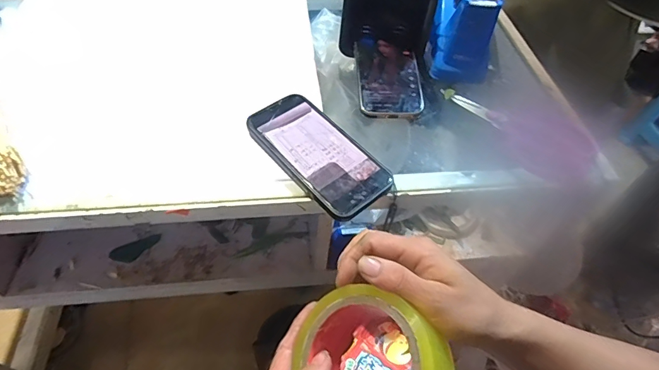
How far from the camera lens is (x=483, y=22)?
0.46 metres

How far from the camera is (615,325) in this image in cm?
88.8

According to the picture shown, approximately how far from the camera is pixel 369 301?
29.8 cm

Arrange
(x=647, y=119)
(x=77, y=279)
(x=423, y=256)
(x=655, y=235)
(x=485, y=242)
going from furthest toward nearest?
(x=647, y=119)
(x=655, y=235)
(x=485, y=242)
(x=77, y=279)
(x=423, y=256)

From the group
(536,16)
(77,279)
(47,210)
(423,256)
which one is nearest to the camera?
(423,256)

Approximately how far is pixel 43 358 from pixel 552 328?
3.588 feet

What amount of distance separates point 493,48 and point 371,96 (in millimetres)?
269

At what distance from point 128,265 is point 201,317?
1.946ft

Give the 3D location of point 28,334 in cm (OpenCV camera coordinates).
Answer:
(-69.5, 34.3, 96.7)

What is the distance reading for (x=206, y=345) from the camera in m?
1.08

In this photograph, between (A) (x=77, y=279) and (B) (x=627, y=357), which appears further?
(A) (x=77, y=279)

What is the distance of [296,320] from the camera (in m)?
0.32

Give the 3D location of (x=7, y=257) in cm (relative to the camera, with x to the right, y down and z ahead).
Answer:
(-39.7, 8.8, 51.2)

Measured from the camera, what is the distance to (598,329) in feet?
2.94

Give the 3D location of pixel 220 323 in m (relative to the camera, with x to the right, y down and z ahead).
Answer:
(-0.278, 0.352, 1.078)

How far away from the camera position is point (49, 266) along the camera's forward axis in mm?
513

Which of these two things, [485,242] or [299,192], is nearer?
[299,192]

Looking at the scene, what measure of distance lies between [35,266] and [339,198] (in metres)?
0.40

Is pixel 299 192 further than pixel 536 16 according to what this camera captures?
No

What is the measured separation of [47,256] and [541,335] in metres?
0.55

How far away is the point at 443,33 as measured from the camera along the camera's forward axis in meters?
0.50

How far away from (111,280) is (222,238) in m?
0.14

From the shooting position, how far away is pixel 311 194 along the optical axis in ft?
1.28
